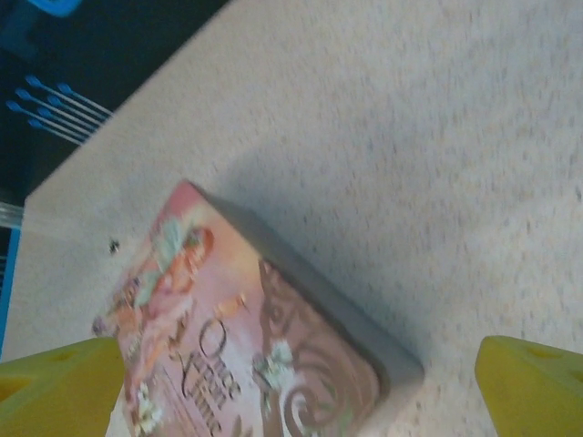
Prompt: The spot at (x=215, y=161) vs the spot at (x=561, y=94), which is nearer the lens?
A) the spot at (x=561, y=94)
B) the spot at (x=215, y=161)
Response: A)

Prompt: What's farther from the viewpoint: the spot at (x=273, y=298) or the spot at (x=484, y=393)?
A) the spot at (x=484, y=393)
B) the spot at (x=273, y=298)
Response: B)

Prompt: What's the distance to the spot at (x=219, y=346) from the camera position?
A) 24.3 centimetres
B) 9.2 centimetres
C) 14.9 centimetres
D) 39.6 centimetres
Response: A)

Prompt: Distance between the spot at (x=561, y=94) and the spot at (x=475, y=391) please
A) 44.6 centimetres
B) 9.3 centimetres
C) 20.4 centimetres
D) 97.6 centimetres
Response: C)

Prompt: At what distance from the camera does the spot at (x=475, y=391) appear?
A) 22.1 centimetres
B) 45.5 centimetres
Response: A)

